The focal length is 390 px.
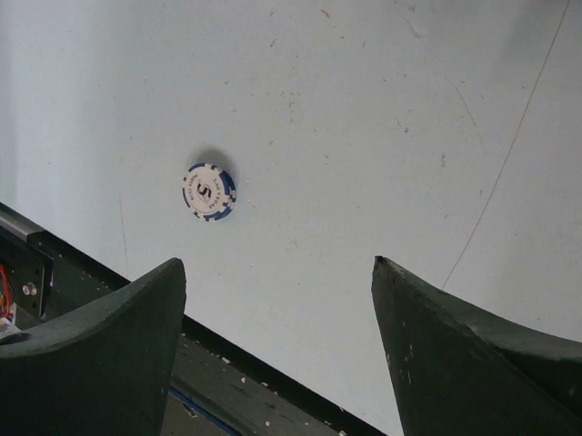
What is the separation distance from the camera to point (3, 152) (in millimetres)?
388

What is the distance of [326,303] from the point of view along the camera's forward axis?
0.268 metres

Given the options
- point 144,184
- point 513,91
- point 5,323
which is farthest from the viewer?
point 5,323

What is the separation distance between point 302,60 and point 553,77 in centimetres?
13.4

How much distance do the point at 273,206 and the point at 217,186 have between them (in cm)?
4.3

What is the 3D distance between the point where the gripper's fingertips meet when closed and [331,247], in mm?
114

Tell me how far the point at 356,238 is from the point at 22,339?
202 mm

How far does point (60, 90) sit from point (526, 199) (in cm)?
36.7

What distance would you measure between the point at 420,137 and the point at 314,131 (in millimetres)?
65

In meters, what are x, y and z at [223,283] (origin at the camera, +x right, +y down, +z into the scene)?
(-0.053, 0.051, 0.302)

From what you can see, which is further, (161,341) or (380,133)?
(380,133)

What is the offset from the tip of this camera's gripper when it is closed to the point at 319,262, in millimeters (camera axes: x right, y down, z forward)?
(24, 12, 115)

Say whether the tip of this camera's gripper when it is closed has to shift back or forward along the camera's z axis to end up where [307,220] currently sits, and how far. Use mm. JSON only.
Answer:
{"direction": "forward", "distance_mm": 113}

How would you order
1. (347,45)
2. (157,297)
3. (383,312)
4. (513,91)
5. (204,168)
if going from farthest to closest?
(204,168)
(347,45)
(513,91)
(383,312)
(157,297)

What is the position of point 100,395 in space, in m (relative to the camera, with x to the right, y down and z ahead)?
(-0.038, 0.035, 0.076)

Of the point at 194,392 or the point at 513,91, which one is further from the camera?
the point at 194,392

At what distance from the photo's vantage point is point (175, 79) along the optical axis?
28.5 cm

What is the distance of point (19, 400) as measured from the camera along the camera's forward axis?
54 mm

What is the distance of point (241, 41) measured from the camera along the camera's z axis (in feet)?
0.845

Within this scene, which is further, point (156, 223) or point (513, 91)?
point (156, 223)

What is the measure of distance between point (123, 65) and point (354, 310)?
0.835 ft

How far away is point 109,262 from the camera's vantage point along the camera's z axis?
351 millimetres

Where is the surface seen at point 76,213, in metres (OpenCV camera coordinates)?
(-0.200, -0.004, 0.357)

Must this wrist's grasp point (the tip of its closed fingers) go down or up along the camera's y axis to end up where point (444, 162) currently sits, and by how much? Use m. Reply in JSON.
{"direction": "up", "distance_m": 0.049}

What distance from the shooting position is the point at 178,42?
0.911 ft

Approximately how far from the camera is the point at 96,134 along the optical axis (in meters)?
0.328

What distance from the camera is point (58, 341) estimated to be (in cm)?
6.7
